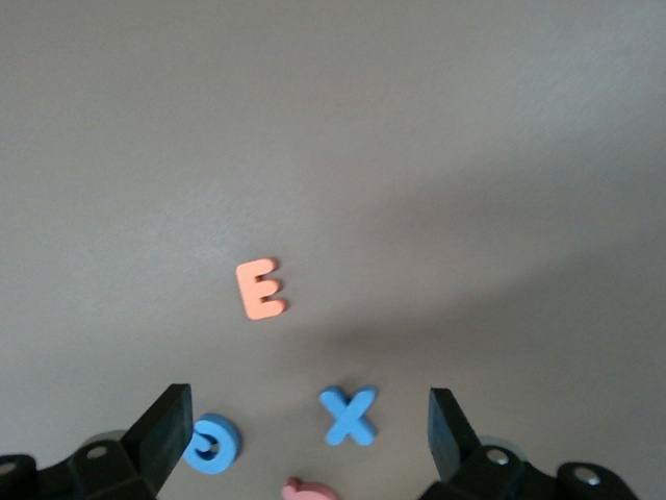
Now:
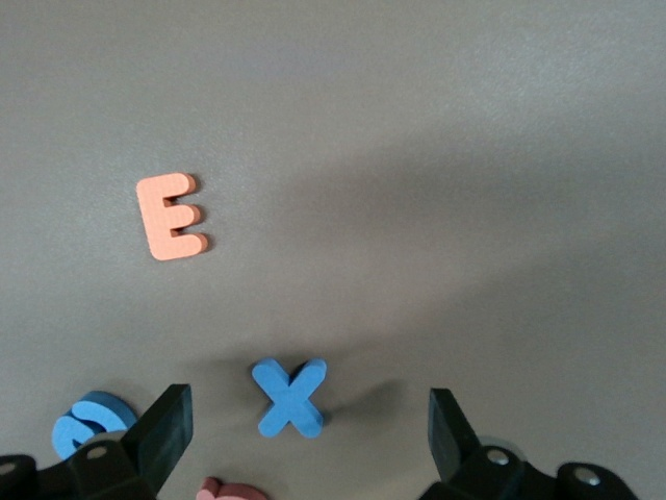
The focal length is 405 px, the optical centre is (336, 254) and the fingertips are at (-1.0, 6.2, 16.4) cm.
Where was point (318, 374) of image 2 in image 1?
[369, 397]
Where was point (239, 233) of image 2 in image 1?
[307, 295]
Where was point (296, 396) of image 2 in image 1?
[352, 414]
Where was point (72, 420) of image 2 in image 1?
[195, 434]
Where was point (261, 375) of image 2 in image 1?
[326, 399]
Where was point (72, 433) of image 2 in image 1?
[194, 444]
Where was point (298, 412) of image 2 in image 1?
[354, 426]
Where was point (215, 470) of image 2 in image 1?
[295, 471]
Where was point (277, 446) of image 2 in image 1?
[340, 452]
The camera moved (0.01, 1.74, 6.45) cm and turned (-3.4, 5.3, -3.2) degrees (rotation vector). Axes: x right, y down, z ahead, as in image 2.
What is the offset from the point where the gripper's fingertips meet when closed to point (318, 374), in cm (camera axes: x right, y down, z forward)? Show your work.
Same point in image 1: (369, 397)
Lens distortion: small
Corrected for the turn = (369, 397) rotated by (3.4, -5.3, 3.2) degrees = (324, 371)
Parallax in x = 324 − 318 = 6 px, too small to triangulate
Estimated depth ≈ 16.1 cm
Right of the camera = (x − centre x) × depth / focal length = (318 − 336) × 16.1 / 405 = -0.7 cm
Down from the camera = (y − centre y) × depth / focal length = (374 − 254) × 16.1 / 405 = 4.8 cm
From the fingertips = (right, down, depth) − fingertips = (-0.7, 4.8, 16.1) − (-1.0, 6.2, 16.4) = (0.3, -1.4, -0.3) cm
Is that point where the fingertips would close? maybe
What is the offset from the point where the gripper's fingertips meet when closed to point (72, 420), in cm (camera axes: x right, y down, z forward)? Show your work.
Same point in image 1: (195, 434)
Lens distortion: small
Corrected for the turn = (195, 434) rotated by (3.4, -5.3, 3.2) degrees = (146, 403)
Parallax in x = 146 − 72 = 74 px
Pixels from centre = 146 − 336 = -190 px
Depth = (focal length × move right − pixels from centre × move ahead) / parallax = (405 × 0.01 − (-190) × 6.45) / 74 = (4.05 − (-1225.5)) / 74 = 1229.55 / 74 = 16.6 cm
Right of the camera ≈ -11.0 cm
Down from the camera ≈ 6.9 cm
From the fingertips = (right, down, depth) − fingertips = (-11.0, 6.9, 16.6) − (-1.0, 6.2, 16.4) = (-10.0, 0.7, 0.2) cm
Is that point where the fingertips would close? no
